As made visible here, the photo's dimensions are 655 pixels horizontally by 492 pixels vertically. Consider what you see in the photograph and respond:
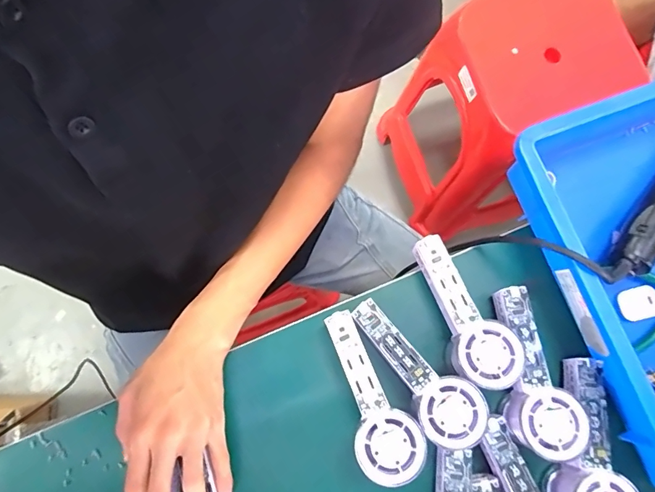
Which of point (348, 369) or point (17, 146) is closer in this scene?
point (17, 146)

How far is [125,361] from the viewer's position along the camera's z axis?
0.577 metres

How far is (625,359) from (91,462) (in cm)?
48.8

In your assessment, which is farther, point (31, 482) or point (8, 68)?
point (31, 482)

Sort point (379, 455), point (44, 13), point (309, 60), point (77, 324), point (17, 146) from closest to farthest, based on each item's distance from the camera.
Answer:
point (44, 13)
point (17, 146)
point (309, 60)
point (379, 455)
point (77, 324)

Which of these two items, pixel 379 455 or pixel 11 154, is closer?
pixel 11 154

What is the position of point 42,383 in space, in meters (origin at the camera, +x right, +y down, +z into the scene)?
(-0.760, 0.367, 1.133)

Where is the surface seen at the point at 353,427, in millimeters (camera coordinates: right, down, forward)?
(26, 178, 417)

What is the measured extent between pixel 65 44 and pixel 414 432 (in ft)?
1.148

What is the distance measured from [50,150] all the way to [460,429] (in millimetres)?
348

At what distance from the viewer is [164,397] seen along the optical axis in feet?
1.189

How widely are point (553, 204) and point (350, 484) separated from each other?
12.86 inches

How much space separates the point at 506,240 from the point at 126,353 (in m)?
0.501

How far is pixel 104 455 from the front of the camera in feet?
1.317

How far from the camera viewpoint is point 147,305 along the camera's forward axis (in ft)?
1.576

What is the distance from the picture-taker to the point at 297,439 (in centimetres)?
42.2

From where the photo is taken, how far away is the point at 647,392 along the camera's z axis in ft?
1.146

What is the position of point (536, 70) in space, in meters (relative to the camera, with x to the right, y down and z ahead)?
(0.384, -0.322, 0.779)

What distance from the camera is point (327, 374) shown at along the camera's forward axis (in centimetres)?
42.5

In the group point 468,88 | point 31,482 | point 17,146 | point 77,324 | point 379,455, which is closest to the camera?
point 17,146

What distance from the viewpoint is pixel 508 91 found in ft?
2.508

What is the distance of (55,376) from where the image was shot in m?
1.147

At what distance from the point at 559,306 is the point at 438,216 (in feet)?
2.193
